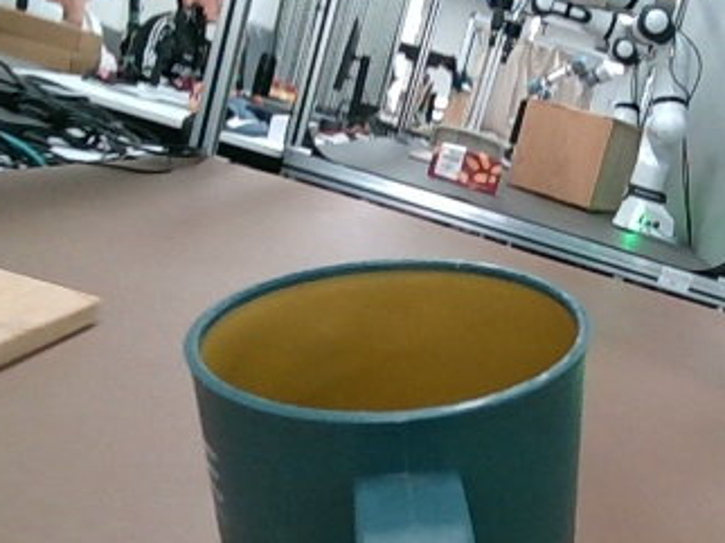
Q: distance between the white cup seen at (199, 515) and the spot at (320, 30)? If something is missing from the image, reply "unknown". unknown
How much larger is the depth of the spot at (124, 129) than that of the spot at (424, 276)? 1.33 meters.
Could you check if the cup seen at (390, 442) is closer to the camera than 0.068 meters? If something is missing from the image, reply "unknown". No.
